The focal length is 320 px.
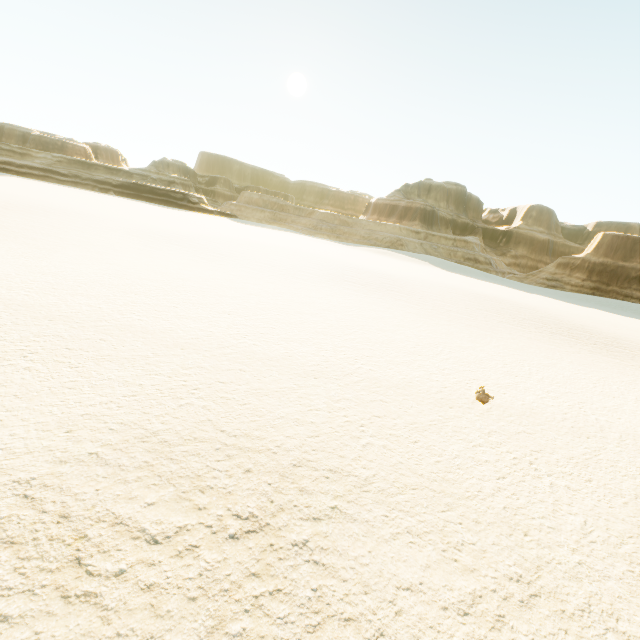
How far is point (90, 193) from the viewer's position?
7625 centimetres

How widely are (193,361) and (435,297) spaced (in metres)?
23.8

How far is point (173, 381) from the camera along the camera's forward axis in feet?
23.3

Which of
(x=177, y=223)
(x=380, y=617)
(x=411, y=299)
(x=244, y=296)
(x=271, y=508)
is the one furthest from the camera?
(x=177, y=223)

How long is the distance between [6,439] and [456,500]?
7096 millimetres

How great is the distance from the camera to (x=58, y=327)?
845cm

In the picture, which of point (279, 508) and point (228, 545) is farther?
point (279, 508)

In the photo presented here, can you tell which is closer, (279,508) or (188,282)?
(279,508)

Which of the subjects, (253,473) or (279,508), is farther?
(253,473)

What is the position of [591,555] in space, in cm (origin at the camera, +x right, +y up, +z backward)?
(413, -358, -487)

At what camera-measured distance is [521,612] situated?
12.7 feet

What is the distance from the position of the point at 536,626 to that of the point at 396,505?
1.97 m

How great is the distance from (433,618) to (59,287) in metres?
13.8

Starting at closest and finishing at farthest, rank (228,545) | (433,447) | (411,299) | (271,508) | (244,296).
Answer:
(228,545)
(271,508)
(433,447)
(244,296)
(411,299)

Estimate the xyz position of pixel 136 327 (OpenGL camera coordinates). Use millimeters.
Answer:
(-5412, -221, -9438)

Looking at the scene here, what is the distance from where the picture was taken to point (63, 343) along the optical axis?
7.72 metres

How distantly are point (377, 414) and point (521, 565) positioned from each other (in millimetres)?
3583

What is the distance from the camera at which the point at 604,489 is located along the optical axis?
21.3 ft

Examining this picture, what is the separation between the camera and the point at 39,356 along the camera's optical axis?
22.9ft

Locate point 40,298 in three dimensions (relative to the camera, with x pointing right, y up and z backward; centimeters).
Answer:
(-880, 68, -1007)

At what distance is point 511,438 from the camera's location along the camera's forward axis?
7.69 meters

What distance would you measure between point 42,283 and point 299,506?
1239cm

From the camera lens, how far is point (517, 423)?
848 centimetres
